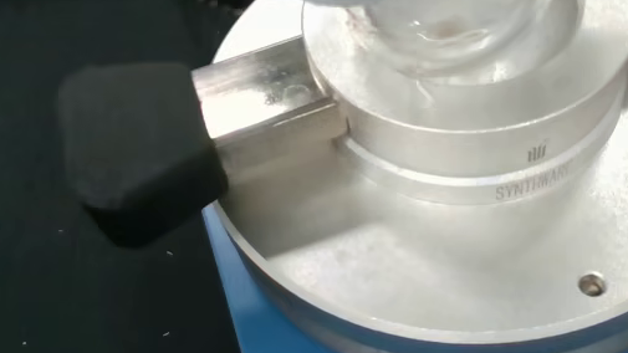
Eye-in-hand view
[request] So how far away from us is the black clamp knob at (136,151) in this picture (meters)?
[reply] About 0.163m.
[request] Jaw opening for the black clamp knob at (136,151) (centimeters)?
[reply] About 3.0cm.
